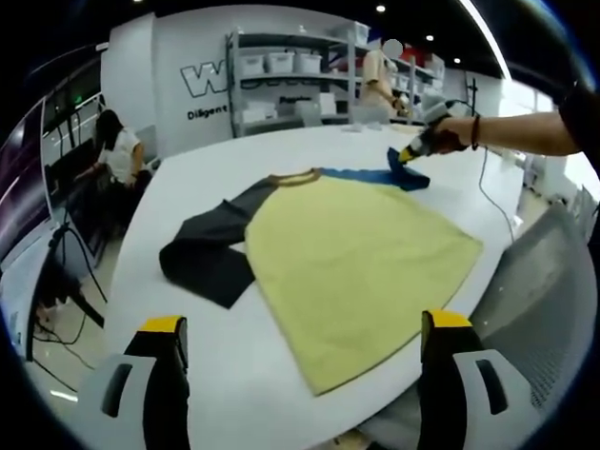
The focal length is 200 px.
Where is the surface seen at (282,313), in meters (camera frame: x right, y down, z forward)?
(-0.020, 0.098, 0.209)

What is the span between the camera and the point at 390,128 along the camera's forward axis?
126.9 centimetres

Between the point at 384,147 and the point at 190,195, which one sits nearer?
the point at 190,195

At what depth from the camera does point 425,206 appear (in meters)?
0.38

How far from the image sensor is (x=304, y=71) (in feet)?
6.08

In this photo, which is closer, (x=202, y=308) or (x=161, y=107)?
(x=202, y=308)

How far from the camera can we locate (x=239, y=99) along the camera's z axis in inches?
67.75

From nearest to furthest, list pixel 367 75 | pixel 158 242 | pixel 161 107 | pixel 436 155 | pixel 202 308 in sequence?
pixel 202 308 < pixel 158 242 < pixel 436 155 < pixel 367 75 < pixel 161 107

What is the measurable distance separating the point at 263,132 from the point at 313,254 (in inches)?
97.97

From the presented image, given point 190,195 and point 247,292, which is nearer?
point 247,292

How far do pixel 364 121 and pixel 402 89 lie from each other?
7.775ft

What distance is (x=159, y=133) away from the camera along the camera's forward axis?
6.218 ft

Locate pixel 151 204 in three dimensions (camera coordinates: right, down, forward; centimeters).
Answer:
(-41.1, -5.7, 45.0)

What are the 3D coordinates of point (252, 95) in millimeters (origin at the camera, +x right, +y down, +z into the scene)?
(-638, -1728, 2257)

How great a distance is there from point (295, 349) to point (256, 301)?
0.08 m

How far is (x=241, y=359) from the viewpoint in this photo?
165 millimetres

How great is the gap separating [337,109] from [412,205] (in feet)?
9.45

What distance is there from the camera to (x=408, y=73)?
2.56m

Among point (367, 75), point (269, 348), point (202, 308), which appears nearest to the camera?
point (269, 348)

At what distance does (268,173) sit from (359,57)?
10.186ft

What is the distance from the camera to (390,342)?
16.8 cm

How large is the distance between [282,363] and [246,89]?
286.7 cm

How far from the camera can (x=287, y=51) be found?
209.2 cm
